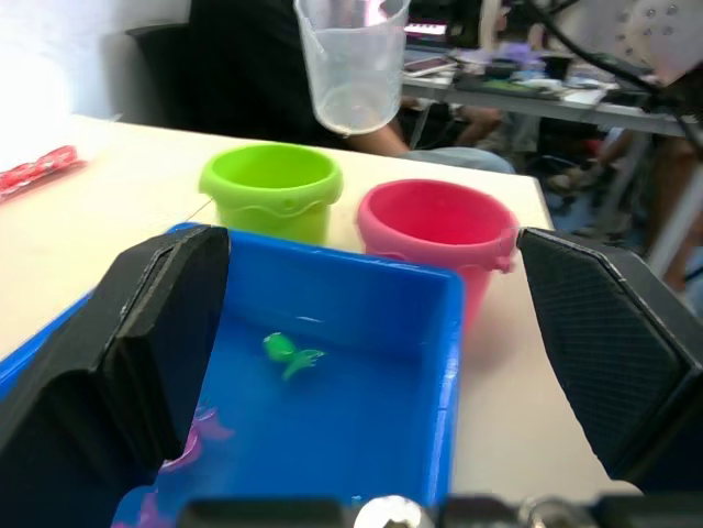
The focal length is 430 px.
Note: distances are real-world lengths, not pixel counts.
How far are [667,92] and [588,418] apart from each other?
0.287 metres

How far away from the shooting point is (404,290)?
267mm

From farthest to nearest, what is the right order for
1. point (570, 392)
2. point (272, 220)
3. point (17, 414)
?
point (272, 220)
point (570, 392)
point (17, 414)

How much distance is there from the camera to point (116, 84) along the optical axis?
2.835 ft

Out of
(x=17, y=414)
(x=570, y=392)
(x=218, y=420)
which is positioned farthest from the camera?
(x=218, y=420)

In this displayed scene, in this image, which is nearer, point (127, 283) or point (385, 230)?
point (127, 283)

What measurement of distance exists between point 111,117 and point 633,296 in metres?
1.003

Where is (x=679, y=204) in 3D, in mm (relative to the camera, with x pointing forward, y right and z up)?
(1046, 811, 143)

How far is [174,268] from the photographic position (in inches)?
2.68

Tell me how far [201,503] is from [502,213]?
305 millimetres

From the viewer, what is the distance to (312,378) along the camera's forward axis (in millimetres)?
267

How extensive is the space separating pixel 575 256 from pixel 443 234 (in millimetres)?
287

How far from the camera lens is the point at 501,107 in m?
1.060

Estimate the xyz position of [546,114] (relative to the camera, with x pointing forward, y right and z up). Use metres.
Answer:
(1.037, 0.475, 0.356)

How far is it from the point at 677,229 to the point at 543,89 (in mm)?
484

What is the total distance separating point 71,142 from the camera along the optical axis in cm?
63.7

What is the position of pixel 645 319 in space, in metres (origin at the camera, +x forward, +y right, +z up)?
(0.061, 0.043, -0.008)

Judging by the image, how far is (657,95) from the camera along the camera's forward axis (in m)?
0.279

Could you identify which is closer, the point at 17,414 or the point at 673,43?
the point at 17,414

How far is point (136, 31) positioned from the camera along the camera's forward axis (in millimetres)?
878

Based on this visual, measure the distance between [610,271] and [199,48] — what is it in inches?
43.68

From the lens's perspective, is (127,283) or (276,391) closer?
(127,283)

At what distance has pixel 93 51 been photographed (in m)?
0.810
